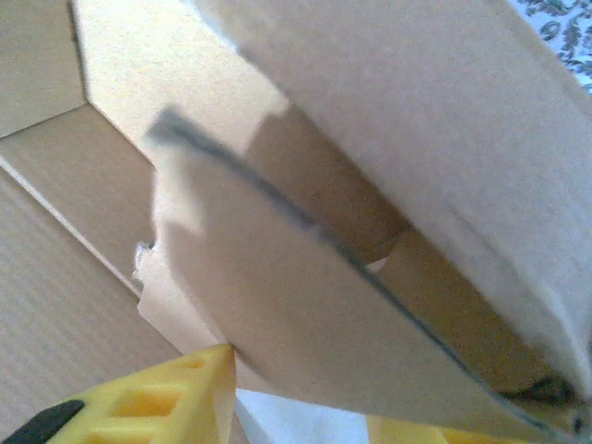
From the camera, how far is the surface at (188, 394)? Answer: Depth: 66 millimetres.
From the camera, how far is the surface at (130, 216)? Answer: Depth: 169 millimetres.
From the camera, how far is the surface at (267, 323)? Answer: Depth: 75 millimetres.
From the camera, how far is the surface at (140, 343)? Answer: Depth: 156 millimetres.
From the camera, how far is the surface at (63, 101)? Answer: Depth: 170 millimetres.
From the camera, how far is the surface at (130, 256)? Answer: Depth: 164 millimetres.
